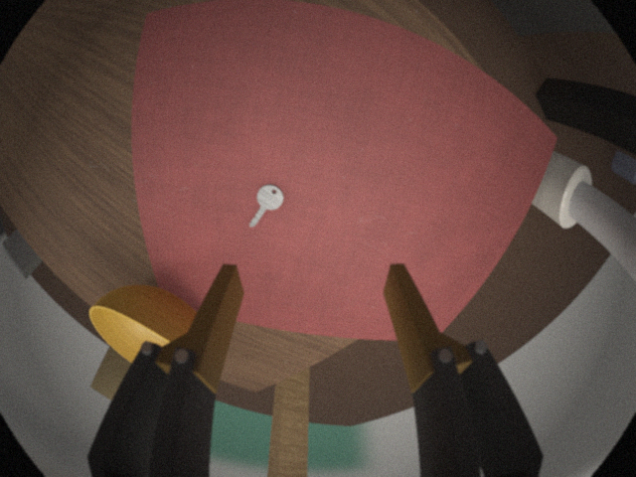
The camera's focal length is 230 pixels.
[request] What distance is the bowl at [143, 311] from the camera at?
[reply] 16.3 centimetres
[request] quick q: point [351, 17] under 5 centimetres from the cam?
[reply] No
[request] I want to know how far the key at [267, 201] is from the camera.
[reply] 17.6 centimetres
